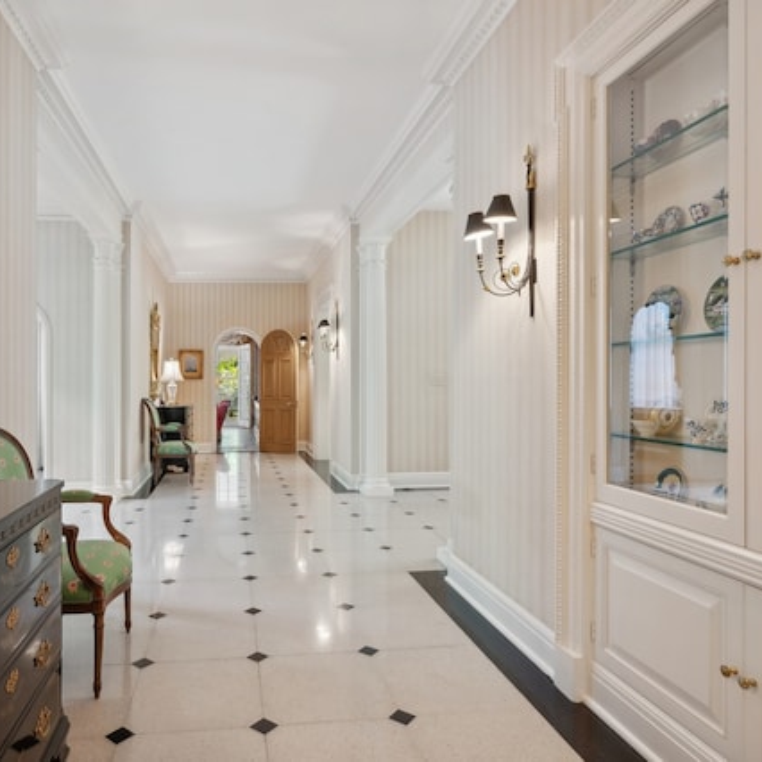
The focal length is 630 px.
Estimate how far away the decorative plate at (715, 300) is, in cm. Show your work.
Endpoints: (720, 276), (716, 332)
True size ≈ 19.0 cm
Size in the image = sqrt((720 - 716)^2 + (332 - 276)^2) = 56 px
Depth = focal length * true size / size in the image = 630 * 19.0 / 56 = 213.8 cm
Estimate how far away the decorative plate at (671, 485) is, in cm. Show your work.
Endpoints: (654, 483), (688, 483)
True size ≈ 12.3 cm
Size in the image = 688 - 654 = 34 px
Depth = focal length * true size / size in the image = 630 * 12.3 / 34 = 227.9 cm
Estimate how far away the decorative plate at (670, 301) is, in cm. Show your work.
Endpoints: (649, 293), (681, 320)
True size ≈ 15.5 cm
Size in the image = sqrt((681 - 649)^2 + (320 - 293)^2) = 42 px
Depth = focal length * true size / size in the image = 630 * 15.5 / 42 = 232.5 cm
